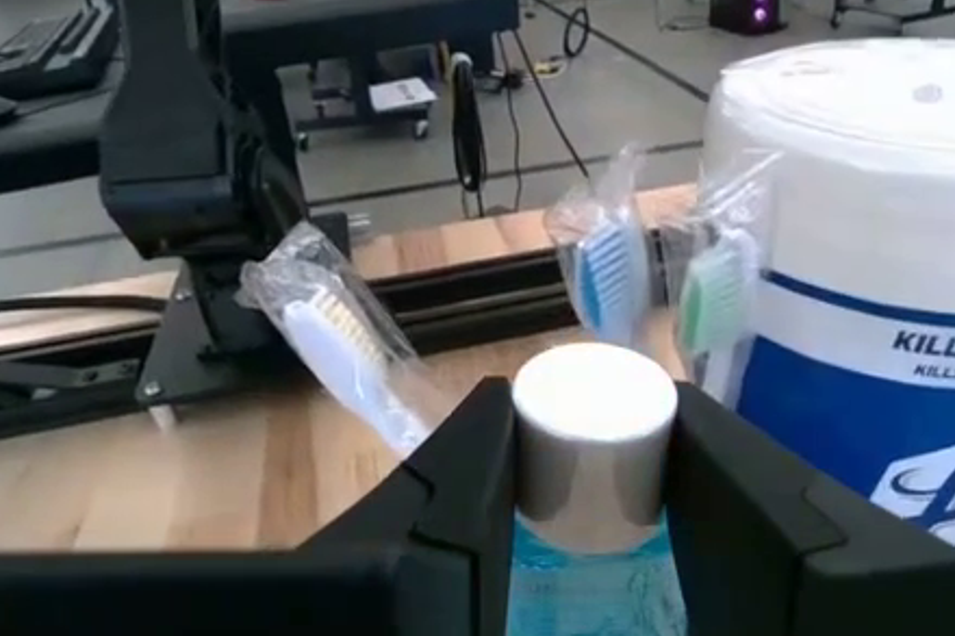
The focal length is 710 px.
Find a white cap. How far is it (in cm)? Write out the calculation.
Pixel: (591, 391)
Edge pixels: (594, 344), (594, 552)
Size in pixels = 552 - 344 = 208 px
True size ≈ 2.8 cm
Distance from the camera = focal length * true size / size in pixels = 710 * 2.8 / 208 = 9.6 cm
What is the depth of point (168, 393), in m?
0.397
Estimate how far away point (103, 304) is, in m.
0.517
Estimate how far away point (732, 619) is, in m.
0.073
